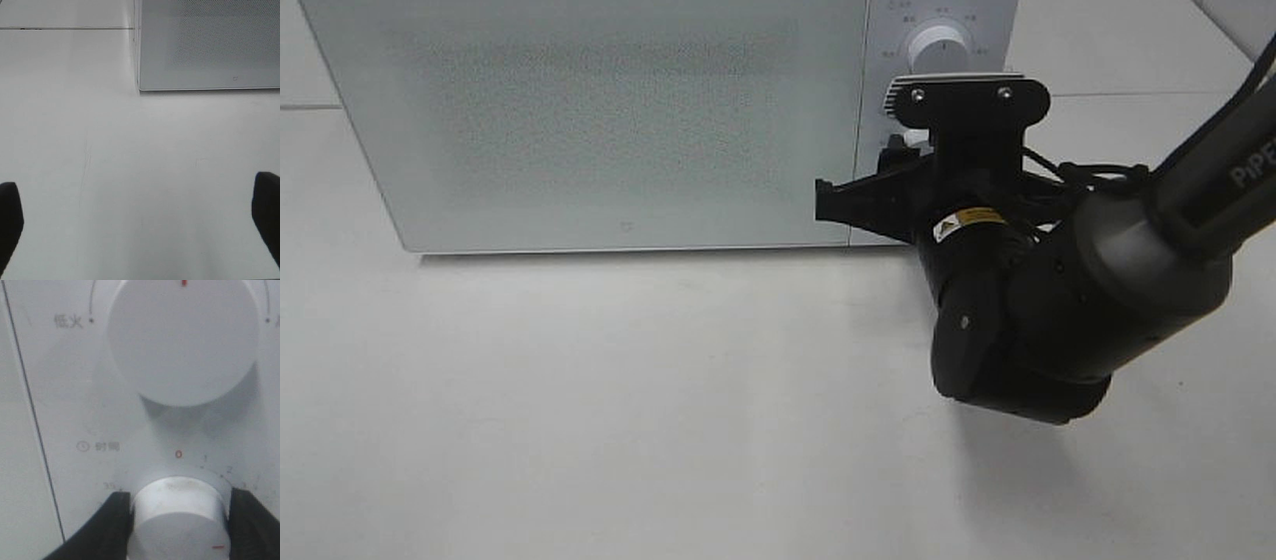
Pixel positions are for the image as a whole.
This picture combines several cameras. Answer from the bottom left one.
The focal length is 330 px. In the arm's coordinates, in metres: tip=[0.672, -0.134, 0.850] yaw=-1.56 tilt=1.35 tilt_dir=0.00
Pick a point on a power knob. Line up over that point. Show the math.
Power knob: at (182, 341)
Where the gripper would land: (178, 515)
Offset right in the image ≈ -0.002 m
Offset up in the image ≈ -0.006 m, after correcting for the viewing angle (in raw pixels, the point is above the landing spot)
Image right, in the arm's axes = (cos(yaw), sin(yaw)) = (cos(-1.56), sin(-1.56)) = (0.011, -1.000)
Image up, in the arm's axes = (-sin(yaw), cos(yaw)) = (1.000, 0.011)
Move = offset right × image right + offset up × image up = -0.002 × (0.011, -1.000) + (-0.006) × (1.000, 0.011) = (-0.006, 0.002) m
New position = tip + move = (0.672, -0.134) + (-0.006, 0.002) = (0.666, -0.132) m
Length of the move = √((-0.006)² + 0.002²) = 0.006 m
Lined up before moving (within 0.02 m)? 0.006 < 0.02, so yes
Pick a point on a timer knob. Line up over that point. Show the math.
Timer knob: at (178, 529)
Where the gripper would land: (178, 515)
Offset right in the image ≈ 0.000 m
Offset up in the image ≈ -0.009 m
Image right, in the arm's axes = (cos(yaw), sin(yaw)) = (cos(-1.56), sin(-1.56)) = (0.011, -1.000)
Image up, in the arm's axes = (-sin(yaw), cos(yaw)) = (1.000, 0.011)
Move = offset right × image right + offset up × image up = 0.000 × (0.011, -1.000) + (-0.009) × (1.000, 0.011) = (-0.009, 0.000) m
New position = tip + move = (0.672, -0.134) + (-0.009, 0.000) = (0.663, -0.134) m
Length of the move = √((-0.009)² + 0.000²) = 0.009 m
Lined up before moving (within 0.02 m)? 0.009 < 0.02, so yes
